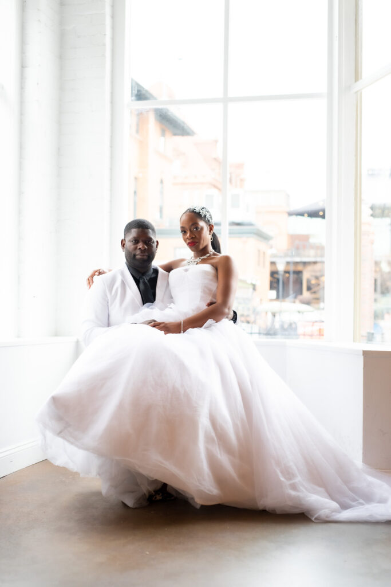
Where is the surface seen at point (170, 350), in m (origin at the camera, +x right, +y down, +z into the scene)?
(-0.11, 0.26, 2.56)

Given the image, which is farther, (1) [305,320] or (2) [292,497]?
(1) [305,320]

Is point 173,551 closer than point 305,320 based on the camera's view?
Yes

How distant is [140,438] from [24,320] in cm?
196

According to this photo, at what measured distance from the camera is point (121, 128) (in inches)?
174

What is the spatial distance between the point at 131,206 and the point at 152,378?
91.4 inches

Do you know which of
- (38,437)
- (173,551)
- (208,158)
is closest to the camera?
(173,551)

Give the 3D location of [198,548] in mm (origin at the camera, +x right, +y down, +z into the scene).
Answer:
(11, 973, 2188)

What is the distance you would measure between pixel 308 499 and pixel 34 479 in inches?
63.5

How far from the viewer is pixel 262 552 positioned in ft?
7.06

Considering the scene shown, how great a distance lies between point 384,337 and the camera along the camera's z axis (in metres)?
3.81

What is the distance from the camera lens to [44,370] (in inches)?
149

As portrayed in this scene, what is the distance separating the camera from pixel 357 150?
13.4ft

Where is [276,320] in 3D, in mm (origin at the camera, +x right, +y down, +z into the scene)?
(606, 200, 4297)

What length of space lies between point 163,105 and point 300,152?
1.12 metres

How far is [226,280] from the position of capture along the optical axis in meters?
3.18

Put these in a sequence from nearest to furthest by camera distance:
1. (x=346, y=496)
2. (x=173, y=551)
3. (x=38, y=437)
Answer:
(x=173, y=551) → (x=346, y=496) → (x=38, y=437)

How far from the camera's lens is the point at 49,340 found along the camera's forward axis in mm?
3828

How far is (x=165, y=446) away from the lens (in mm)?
2385

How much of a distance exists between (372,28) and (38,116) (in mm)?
2429

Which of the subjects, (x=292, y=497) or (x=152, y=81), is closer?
(x=292, y=497)

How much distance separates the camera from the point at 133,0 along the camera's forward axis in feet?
14.9

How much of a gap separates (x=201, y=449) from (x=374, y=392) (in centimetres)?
127
